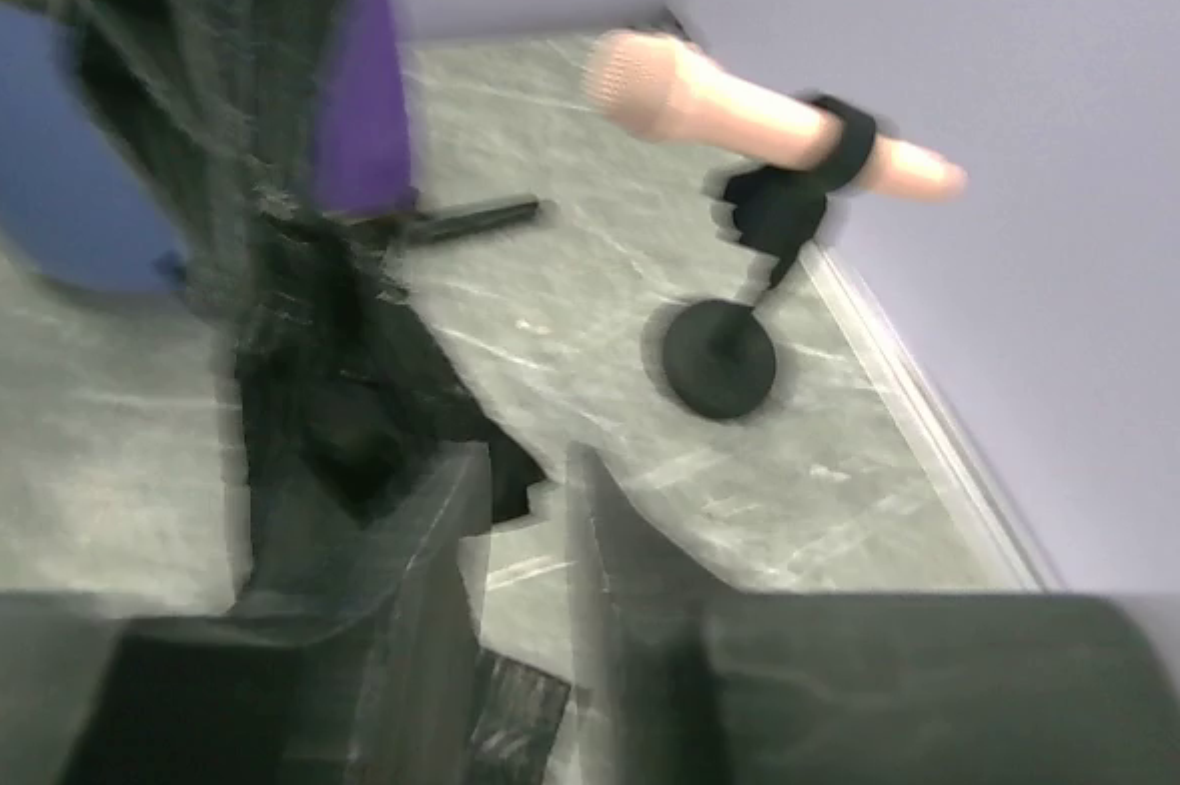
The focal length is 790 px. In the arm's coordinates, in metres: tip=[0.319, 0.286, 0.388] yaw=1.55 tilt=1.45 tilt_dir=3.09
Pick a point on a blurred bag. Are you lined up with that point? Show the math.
Blurred bag: at (329, 393)
Going straight down, the gripper lands at: (428, 734)
Gap right in the image ~ -0.040 m
Gap up in the image ~ 0.023 m
Image right, in the arm's axes = (cos(yaw), sin(yaw)) = (cos(1.55), sin(1.55)) = (0.021, 1.000)
Image up, in the arm's axes = (-sin(yaw), cos(yaw)) = (-1.000, 0.021)
Move = gap right * image right + gap up * image up = -0.040 * (0.021, 1.000) + 0.023 * (-1.000, 0.021) = (-0.024, -0.040) m
Target = tip + move = (0.319, 0.286) + (-0.024, -0.040) = (0.295, 0.246) m
Length of the move = sqrt((-0.024)**2 + (-0.040)**2) = 0.047 m
Lined up (within 0.02 m)? 0.047 >= 0.02, so no
